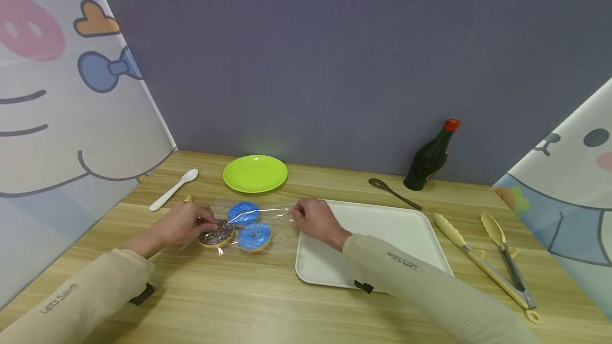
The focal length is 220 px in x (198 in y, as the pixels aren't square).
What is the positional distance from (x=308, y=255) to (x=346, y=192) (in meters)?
0.23

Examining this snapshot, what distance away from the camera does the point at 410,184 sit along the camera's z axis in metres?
0.63

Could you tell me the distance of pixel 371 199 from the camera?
0.58 m

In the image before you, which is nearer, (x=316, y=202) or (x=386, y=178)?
(x=316, y=202)

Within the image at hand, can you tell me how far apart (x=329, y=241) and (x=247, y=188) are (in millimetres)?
281

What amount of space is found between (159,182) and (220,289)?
0.35 m

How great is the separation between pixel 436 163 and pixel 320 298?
0.45 m

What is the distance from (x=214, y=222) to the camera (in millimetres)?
436

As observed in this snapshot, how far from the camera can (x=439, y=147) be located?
535 mm

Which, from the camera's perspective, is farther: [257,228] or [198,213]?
[257,228]

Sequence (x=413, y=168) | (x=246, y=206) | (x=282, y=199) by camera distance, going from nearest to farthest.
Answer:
(x=246, y=206) → (x=282, y=199) → (x=413, y=168)

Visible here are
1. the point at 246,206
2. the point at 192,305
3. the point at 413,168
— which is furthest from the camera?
the point at 413,168

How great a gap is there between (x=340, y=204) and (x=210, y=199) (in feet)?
1.07

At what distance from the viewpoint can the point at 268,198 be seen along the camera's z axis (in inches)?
21.68

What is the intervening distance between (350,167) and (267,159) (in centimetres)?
25.2

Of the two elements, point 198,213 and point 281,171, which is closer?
point 198,213

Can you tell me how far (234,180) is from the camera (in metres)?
0.56

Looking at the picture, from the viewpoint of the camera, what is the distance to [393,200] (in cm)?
58.5

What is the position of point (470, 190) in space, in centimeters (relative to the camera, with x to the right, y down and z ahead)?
(47.9, 6.1, 63.7)

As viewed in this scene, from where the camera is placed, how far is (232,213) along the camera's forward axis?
47.3 centimetres

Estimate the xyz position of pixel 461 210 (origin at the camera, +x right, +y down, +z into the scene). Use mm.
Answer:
(404, 112, 568)

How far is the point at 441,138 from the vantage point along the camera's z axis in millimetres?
521

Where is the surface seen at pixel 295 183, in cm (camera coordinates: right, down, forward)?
(-3.3, 3.6, 59.8)
